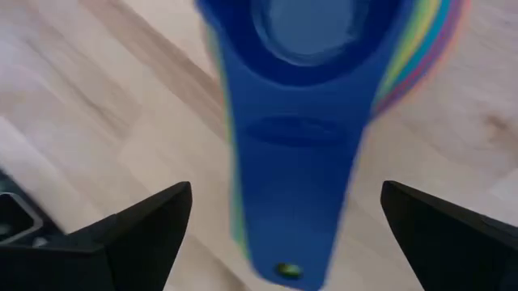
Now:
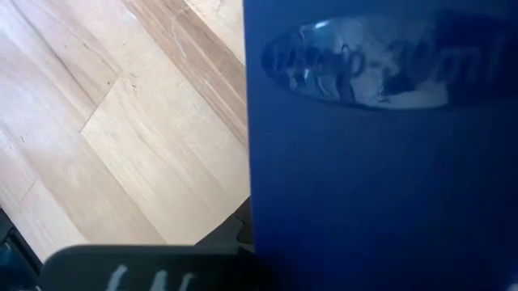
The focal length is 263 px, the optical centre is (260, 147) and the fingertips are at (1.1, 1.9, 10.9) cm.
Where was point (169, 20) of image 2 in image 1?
[174, 69]
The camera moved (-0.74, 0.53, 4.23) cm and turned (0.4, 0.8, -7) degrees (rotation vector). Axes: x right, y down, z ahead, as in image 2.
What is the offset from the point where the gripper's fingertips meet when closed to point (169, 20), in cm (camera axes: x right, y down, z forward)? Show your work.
Match in image 1: (174, 69)
Lens distortion: small
Corrected for the turn = (174, 69) rotated by (-0.4, -0.8, 7) degrees = (180, 61)
Disparity in y = 61 - 20 = 41 px
Pixels from centre = 61 - 147 = -86 px
Depth = (focal length * move down - pixels from centre * move ahead) / disparity = (263 * 0.53 - (-86) * 4.23) / 41 = (139.39 - (-363.78)) / 41 = 503.17 / 41 = 12.3 cm
Right of the camera = (x - centre x) * depth / focal length = (169 - 260) * 12.3 / 263 = -4.3 cm
Down from the camera = (y - centre y) * depth / focal length = (20 - 147) * 12.3 / 263 = -5.9 cm
Offset = (right, down, depth) - fingertips = (-4.3, -5.9, 12.3) - (1.1, 1.9, 10.9) = (-5.4, -7.8, 1.4) cm
Would closing now pinch that exact spot? no
